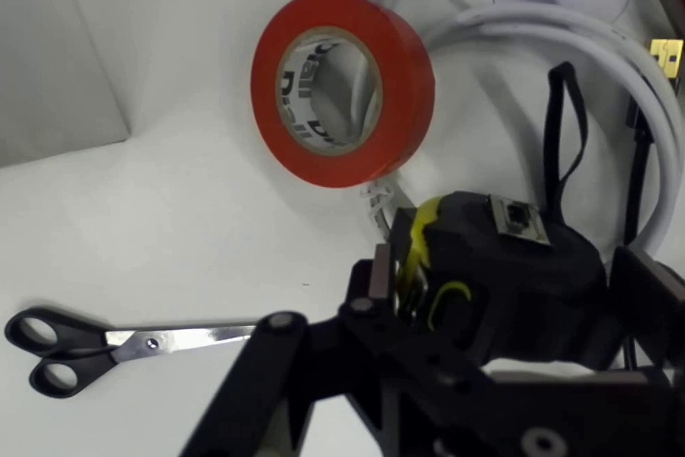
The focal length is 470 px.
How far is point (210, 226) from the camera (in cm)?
21.6
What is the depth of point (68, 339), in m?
0.240
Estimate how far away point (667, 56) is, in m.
0.168
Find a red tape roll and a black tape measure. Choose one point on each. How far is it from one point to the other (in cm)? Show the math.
Red tape roll: at (411, 98), depth ≈ 15.4 cm
Black tape measure: at (508, 271), depth ≈ 14.4 cm
Offset in the image plane ≈ 6.2 cm
Depth offset = 15.4 − 14.4 = 1.0 cm
Total distance = √(offset in the image plane² + depth offset²) = √(6.2² + 1.0²) = 6.3 cm
